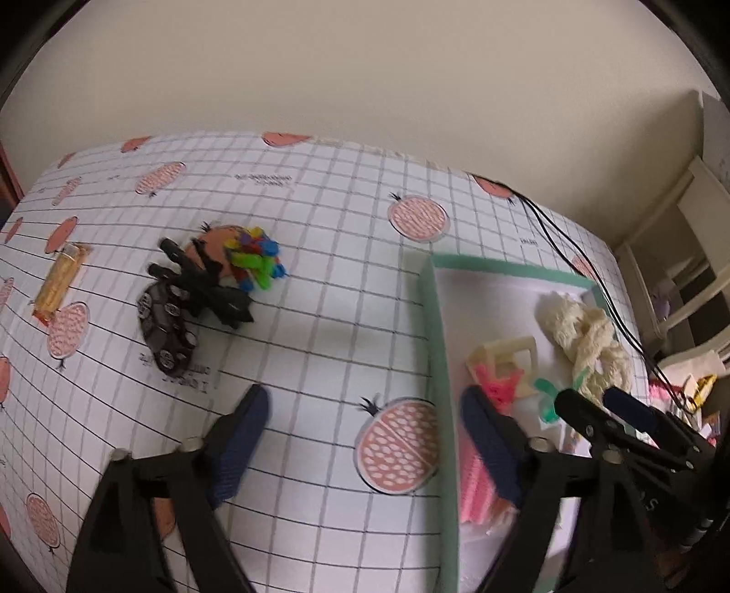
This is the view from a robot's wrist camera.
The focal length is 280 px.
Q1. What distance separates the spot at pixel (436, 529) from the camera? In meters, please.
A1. 0.145 meters.

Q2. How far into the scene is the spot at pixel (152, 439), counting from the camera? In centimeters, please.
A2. 14.0 centimeters.

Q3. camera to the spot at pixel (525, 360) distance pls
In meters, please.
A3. 0.185 meters.

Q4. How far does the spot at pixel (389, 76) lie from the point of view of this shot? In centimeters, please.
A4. 26.3 centimeters.

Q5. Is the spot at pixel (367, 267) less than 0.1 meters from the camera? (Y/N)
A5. N.

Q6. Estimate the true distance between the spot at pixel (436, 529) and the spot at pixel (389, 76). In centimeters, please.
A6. 46.7 centimeters.

